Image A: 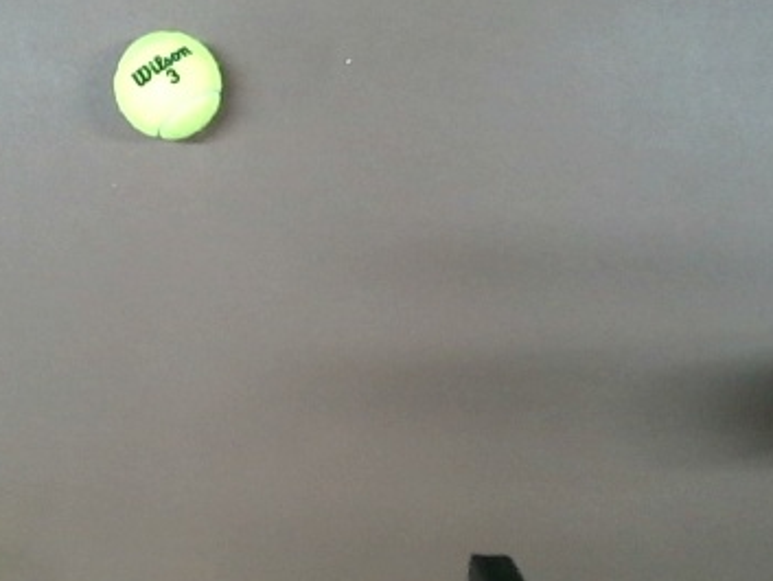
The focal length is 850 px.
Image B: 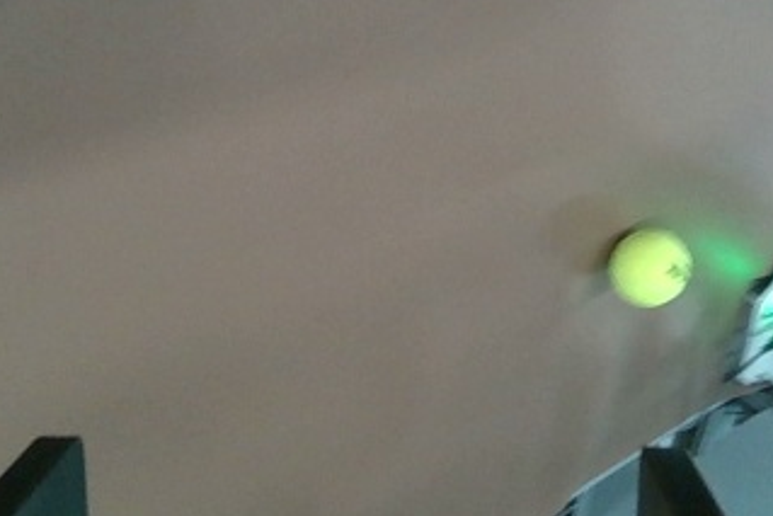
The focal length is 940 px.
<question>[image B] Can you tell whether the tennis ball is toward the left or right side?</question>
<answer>right</answer>
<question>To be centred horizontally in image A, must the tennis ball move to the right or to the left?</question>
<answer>right</answer>
